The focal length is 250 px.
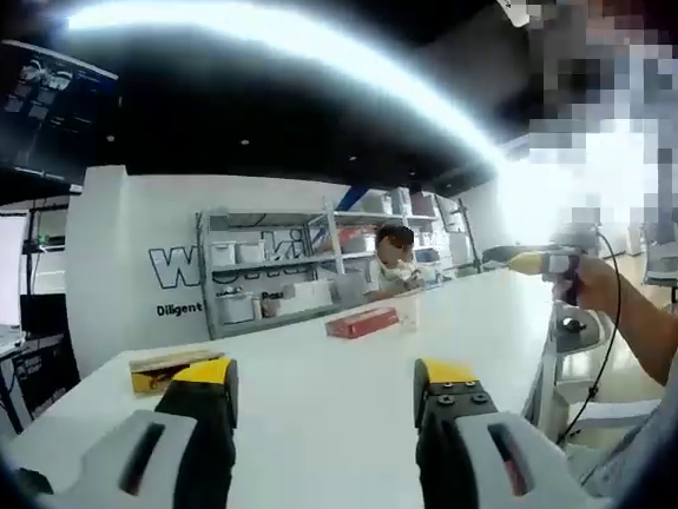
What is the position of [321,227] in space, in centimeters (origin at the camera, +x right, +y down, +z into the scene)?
(-26.0, -38.8, 364.0)

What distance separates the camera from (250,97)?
194.1cm

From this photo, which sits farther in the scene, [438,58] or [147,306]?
[147,306]

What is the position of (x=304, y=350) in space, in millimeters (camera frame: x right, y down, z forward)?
(-101, 285, 697)

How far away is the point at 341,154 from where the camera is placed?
3312 mm

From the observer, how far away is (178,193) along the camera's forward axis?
2527 millimetres

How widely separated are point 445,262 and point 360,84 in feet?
12.395

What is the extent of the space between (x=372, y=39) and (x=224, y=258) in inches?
96.95

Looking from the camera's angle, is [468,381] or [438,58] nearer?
[468,381]

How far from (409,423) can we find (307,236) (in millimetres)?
3336

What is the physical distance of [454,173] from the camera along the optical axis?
4.652m

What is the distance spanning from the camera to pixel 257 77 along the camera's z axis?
1.730 metres

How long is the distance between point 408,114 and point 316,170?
61.76 inches

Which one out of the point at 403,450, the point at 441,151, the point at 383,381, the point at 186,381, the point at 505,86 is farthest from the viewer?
the point at 441,151

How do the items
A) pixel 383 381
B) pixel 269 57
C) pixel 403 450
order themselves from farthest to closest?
pixel 269 57 > pixel 383 381 > pixel 403 450

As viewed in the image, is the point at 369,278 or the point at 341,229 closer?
the point at 369,278

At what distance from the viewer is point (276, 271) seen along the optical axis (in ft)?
10.367

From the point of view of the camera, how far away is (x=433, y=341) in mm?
519

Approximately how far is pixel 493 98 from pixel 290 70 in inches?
102.20

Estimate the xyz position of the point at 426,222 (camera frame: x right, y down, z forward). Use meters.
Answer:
(1.684, -0.619, 4.587)

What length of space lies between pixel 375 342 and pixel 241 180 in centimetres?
309.5

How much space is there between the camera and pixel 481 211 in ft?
14.873

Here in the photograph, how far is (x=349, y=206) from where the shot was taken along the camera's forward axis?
4275 millimetres
